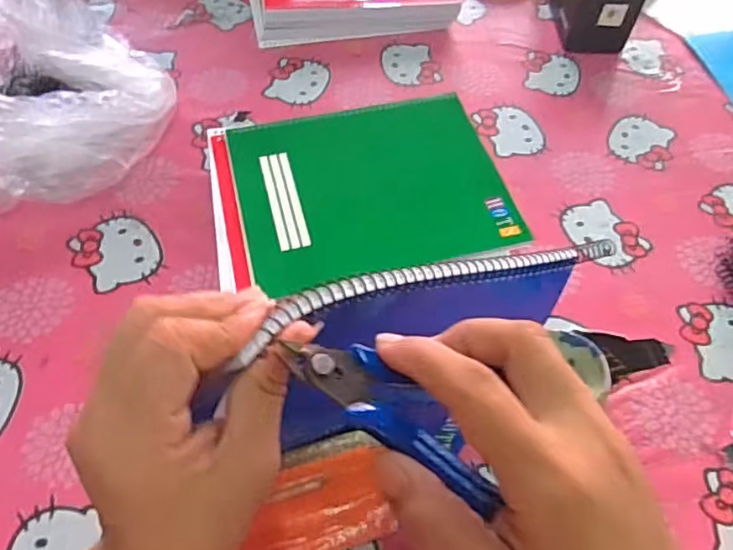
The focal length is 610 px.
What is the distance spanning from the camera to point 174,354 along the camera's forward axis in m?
0.20

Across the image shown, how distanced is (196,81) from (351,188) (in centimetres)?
26.9

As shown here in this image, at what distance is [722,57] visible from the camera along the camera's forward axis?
0.80m

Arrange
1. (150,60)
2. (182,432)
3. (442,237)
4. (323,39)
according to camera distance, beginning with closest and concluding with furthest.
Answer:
(182,432) → (442,237) → (150,60) → (323,39)

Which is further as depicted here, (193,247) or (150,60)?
(150,60)

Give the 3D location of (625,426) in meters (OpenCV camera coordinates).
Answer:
(0.211, 0.120, 0.513)

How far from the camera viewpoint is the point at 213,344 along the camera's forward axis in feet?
0.71

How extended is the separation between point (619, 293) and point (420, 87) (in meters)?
0.33

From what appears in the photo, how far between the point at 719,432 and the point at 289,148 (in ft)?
1.47

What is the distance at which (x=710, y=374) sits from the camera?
0.54m

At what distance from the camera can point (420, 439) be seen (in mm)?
228

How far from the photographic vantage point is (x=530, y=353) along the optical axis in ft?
0.74

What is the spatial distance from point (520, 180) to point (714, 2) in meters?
0.49

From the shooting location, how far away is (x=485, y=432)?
0.21m

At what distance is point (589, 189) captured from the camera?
64.8 centimetres

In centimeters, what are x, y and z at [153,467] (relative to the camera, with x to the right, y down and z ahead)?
(-6.9, 6.1, 20.7)

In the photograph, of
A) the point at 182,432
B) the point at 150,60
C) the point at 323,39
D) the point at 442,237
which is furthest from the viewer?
the point at 323,39

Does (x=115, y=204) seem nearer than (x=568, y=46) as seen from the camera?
Yes

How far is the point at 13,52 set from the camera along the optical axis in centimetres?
68.4

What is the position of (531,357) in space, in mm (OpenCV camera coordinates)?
(59, 28, 224)

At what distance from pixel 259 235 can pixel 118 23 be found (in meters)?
0.42

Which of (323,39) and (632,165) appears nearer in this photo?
(632,165)

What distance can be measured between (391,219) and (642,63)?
0.44 meters
